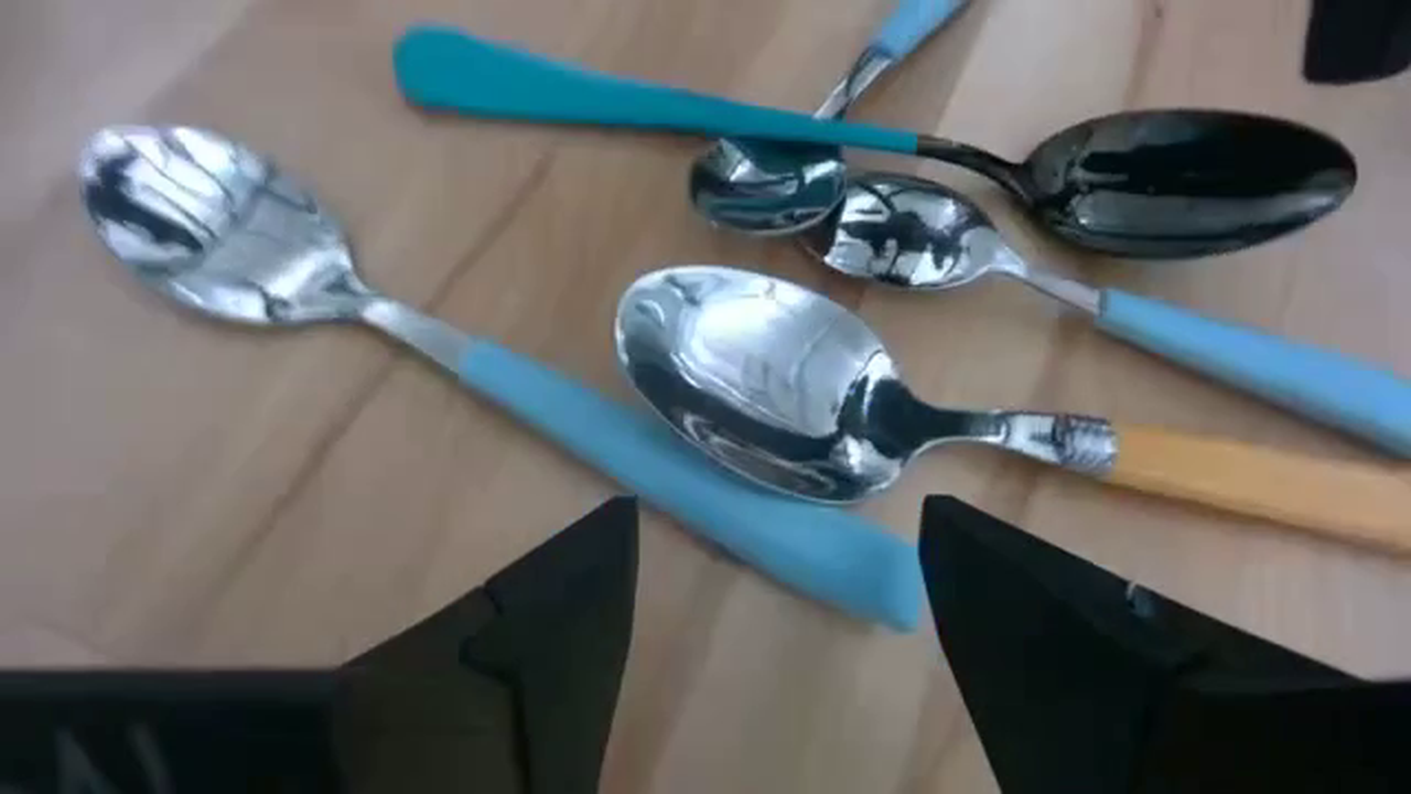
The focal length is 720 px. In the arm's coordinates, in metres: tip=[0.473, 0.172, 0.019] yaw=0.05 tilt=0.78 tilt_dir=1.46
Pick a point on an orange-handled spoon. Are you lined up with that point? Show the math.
Orange-handled spoon: pixel (838, 415)
Going straight down, the gripper lands at: (765, 536)
Error right in the image ~ 0.010 m
Error up in the image ~ 0.018 m
Image right, in the arm's axes = (cos(yaw), sin(yaw)) = (cos(0.05), sin(0.05)) = (0.999, 0.050)
Image up, in the arm's axes = (-sin(yaw), cos(yaw)) = (-0.050, 0.999)
Move = error right * image right + error up * image up = 0.010 * (0.999, 0.050) + 0.018 * (-0.050, 0.999) = (0.009, 0.018) m
New position = tip + move = (0.473, 0.172) + (0.009, 0.018) = (0.482, 0.190) m
Distance to move = sqrt(0.009**2 + 0.018**2) = 0.02012 m
Lined up (within 0.02 m)? 0.02012 >= 0.02, so no
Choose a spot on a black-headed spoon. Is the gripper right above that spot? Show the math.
Black-headed spoon: pixel (1193, 170)
Going straight down, the gripper lands at: (765, 536)
Error right in the image ~ 0.089 m
Error up in the image ~ 0.075 m
Image right, in the arm's axes = (cos(yaw), sin(yaw)) = (cos(0.05), sin(0.05)) = (0.999, 0.050)
Image up, in the arm's axes = (-sin(yaw), cos(yaw)) = (-0.050, 0.999)
Move = error right * image right + error up * image up = 0.089 * (0.999, 0.050) + 0.075 * (-0.050, 0.999) = (0.085, 0.079) m
New position = tip + move = (0.473, 0.172) + (0.085, 0.079) = (0.558, 0.251) m
Distance to move = sqrt(0.085**2 + 0.079**2) = 0.116 m
Lined up (within 0.02 m)? 0.116 >= 0.02, so no
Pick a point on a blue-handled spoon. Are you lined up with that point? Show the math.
Blue-handled spoon: pixel (442, 351)
Going straight down, the gripper lands at: (765, 536)
Error right in the image ~ -0.057 m
Error up in the image ~ 0.031 m
Image right, in the arm's axes = (cos(yaw), sin(yaw)) = (cos(0.05), sin(0.05)) = (0.999, 0.050)
Image up, in the arm's axes = (-sin(yaw), cos(yaw)) = (-0.050, 0.999)
Move = error right * image right + error up * image up = -0.057 * (0.999, 0.050) + 0.031 * (-0.050, 0.999) = (-0.058, 0.028) m
New position = tip + move = (0.473, 0.172) + (-0.058, 0.028) = (0.415, 0.200) m
Distance to move = sqrt((-0.058)**2 + 0.028**2) = 0.064 m
Lined up (within 0.02 m)? 0.064 >= 0.02, so no
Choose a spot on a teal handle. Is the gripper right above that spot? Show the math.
Teal handle: pixel (640, 100)
Going straight down, the gripper lands at: (765, 536)
Error right in the image ~ -0.025 m
Error up in the image ~ 0.090 m
Image right, in the arm's axes = (cos(yaw), sin(yaw)) = (cos(0.05), sin(0.05)) = (0.999, 0.050)
Image up, in the arm's axes = (-sin(yaw), cos(yaw)) = (-0.050, 0.999)
Move = error right * image right + error up * image up = -0.025 * (0.999, 0.050) + 0.090 * (-0.050, 0.999) = (-0.029, 0.089) m
New position = tip + move = (0.473, 0.172) + (-0.029, 0.089) = (0.444, 0.261) m
Distance to move = sqrt((-0.029)**2 + 0.089**2) = 0.094 m
Lined up (within 0.02 m)? 0.094 >= 0.02, so no
